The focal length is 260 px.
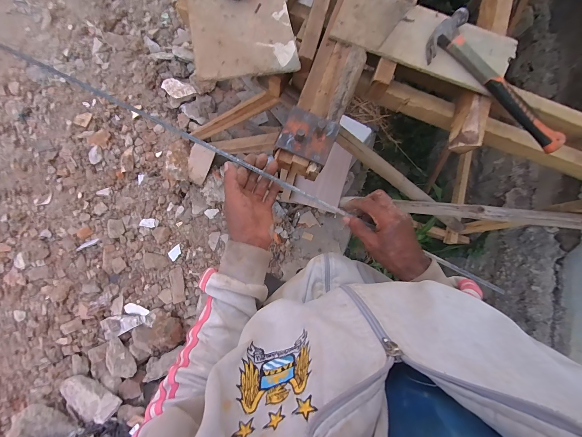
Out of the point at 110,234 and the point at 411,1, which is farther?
the point at 110,234

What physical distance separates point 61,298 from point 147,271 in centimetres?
44.5

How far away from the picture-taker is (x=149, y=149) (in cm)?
149.8

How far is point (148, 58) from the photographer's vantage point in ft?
5.193

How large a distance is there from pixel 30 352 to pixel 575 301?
2.452 m

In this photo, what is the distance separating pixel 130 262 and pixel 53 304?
0.425 m

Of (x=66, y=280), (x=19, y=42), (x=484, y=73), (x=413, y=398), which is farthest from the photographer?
(x=19, y=42)

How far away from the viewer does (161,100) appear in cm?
155.1

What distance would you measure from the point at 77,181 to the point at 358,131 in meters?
1.596

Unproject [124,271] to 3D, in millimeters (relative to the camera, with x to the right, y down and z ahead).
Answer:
(-876, 281, 1354)

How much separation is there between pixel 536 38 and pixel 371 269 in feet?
5.881

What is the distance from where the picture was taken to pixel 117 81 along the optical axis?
1.571 metres

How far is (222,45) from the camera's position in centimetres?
51.2

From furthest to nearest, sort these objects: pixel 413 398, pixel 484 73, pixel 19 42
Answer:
pixel 19 42 → pixel 484 73 → pixel 413 398

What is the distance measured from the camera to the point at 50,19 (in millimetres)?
1662

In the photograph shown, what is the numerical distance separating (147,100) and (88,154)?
45.5 centimetres

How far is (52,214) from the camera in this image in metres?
1.400

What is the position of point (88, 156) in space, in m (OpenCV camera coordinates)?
(-1.157, -0.354, 1.469)

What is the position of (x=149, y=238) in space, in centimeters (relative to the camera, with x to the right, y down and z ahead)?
(-76.2, 10.8, 138.5)

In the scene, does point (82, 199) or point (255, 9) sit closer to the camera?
point (255, 9)

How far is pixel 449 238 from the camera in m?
1.445

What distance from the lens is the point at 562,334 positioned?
101.3 centimetres

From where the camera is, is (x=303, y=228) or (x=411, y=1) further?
(x=303, y=228)
